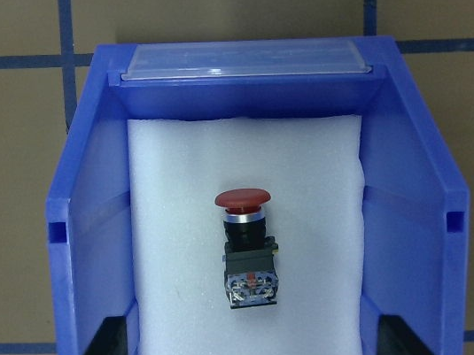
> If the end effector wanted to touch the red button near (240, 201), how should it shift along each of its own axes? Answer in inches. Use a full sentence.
For the jaws to reach the red button near (240, 201), they need to travel 0.1 inches left, 1.1 inches up and 4.5 inches forward.
